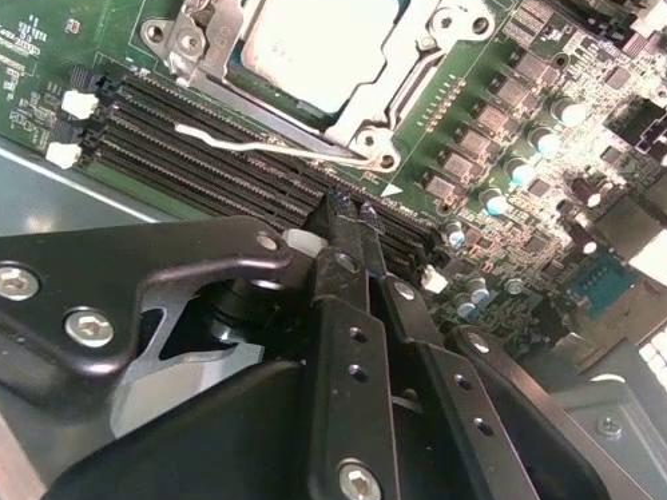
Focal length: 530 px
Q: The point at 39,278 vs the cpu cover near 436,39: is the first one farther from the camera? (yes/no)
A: no
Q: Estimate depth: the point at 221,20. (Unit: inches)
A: roughly 6.7 inches
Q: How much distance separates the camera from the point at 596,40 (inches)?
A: roughly 7.2 inches
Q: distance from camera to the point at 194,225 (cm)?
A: roughly 10.2 centimetres
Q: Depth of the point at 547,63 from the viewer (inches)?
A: roughly 7.3 inches
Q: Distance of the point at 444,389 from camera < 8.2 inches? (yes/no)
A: yes
